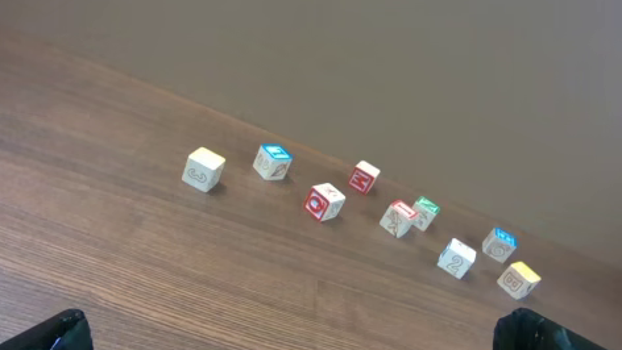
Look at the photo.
Operator: Which sits closer to the camera, pixel (183, 75) or pixel (338, 288), in this frame?
Robot: Pixel (338, 288).
Operator: How far into the scene is pixel (513, 69), counting from the camera in mm? No need to be exact.
Robot: About 573mm.
Operator: What's the camera's distance to pixel (424, 16) in mm? No need to be exact.
Robot: About 547mm.
Operator: How far does pixel (508, 116) lie from the point of view of this shot in mm? No need to be exact.
Robot: About 603mm.
Operator: Pixel (571, 166) closer than 1000mm to the lens?
Robot: Yes.
Operator: Distance from pixel (338, 288) to pixel (508, 116) in mm? No need to be exact.
Robot: About 380mm.
Operator: Taking 300mm as the threshold, is pixel (381, 166) beyond it from the camera?
Robot: Yes.
